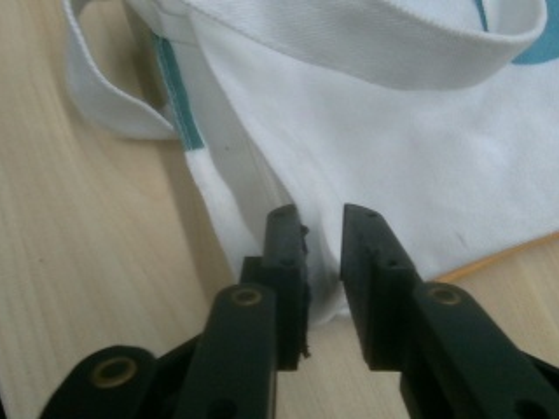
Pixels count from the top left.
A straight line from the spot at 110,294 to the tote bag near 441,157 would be 14.0 centimeters long.
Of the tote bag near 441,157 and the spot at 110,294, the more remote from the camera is the tote bag near 441,157.
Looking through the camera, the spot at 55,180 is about 13.0 centimeters away.
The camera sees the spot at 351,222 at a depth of 9.4 centimeters.
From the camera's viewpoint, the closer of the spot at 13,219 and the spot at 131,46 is the spot at 13,219.
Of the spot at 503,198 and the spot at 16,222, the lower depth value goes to the spot at 16,222.
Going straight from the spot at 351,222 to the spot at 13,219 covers 10.9 centimeters.
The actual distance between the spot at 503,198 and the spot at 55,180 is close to 17.8 centimeters.
